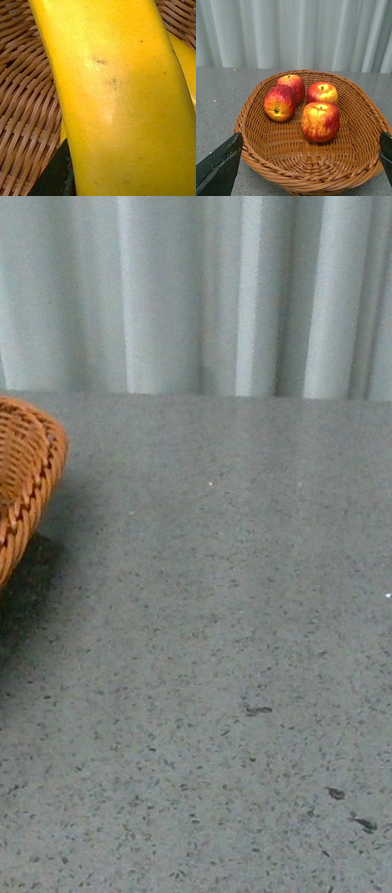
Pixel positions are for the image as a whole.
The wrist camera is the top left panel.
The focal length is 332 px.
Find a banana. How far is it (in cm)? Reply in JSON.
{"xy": [105, 73], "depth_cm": 7.6}
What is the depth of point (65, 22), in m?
0.081
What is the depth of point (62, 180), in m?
0.075
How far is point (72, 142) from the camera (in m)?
0.079
